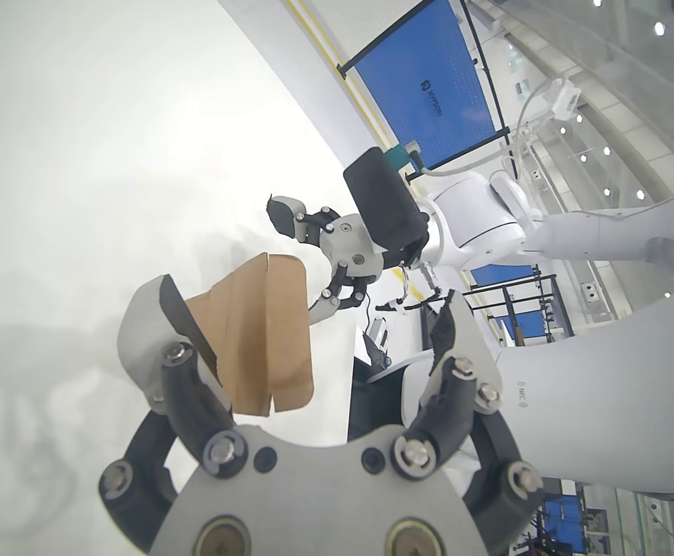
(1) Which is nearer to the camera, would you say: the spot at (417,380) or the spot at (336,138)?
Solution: spot at (417,380)
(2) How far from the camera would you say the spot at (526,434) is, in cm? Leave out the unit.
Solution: 35.4
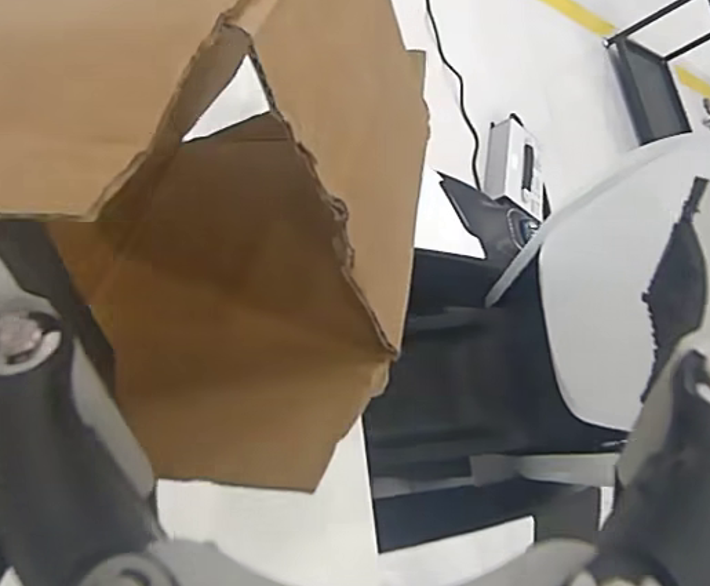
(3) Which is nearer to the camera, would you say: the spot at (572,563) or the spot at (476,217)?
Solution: spot at (572,563)
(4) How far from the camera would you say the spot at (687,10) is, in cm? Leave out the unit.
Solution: 253.7
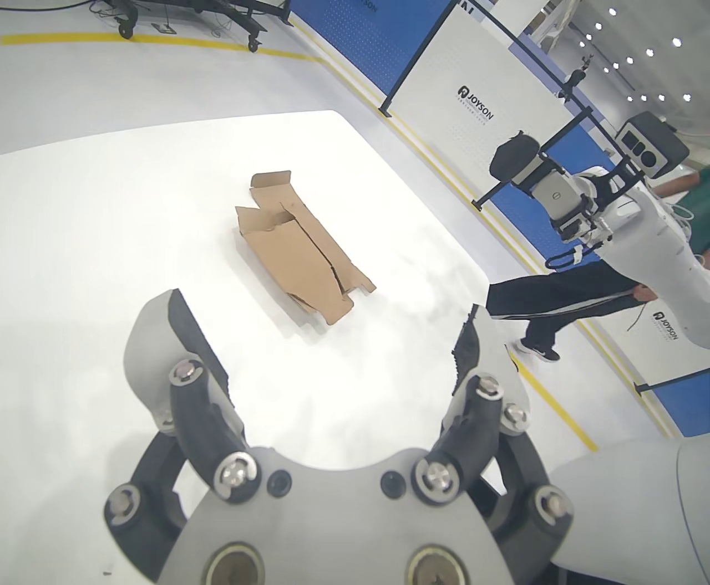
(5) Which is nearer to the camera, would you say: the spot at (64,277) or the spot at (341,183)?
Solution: spot at (64,277)
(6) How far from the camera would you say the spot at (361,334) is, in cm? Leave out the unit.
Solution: 36.3
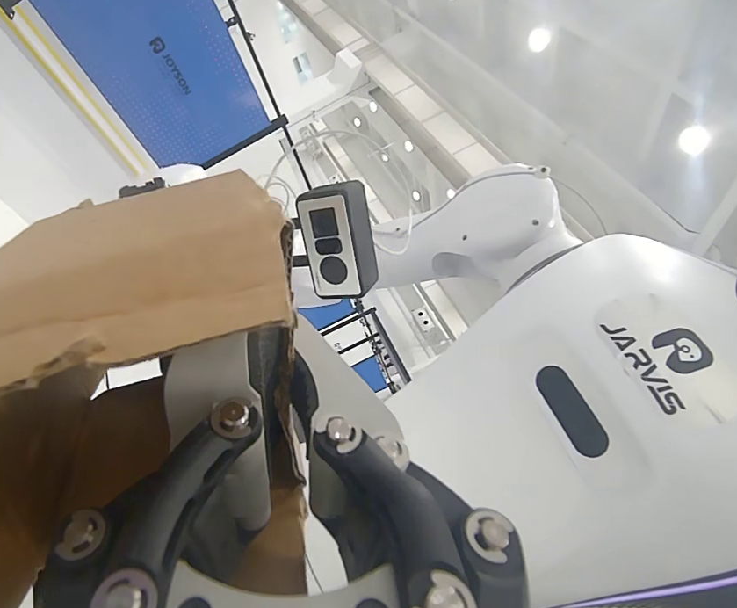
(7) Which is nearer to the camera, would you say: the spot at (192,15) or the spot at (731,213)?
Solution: spot at (192,15)
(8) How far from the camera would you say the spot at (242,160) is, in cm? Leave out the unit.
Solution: 323.3
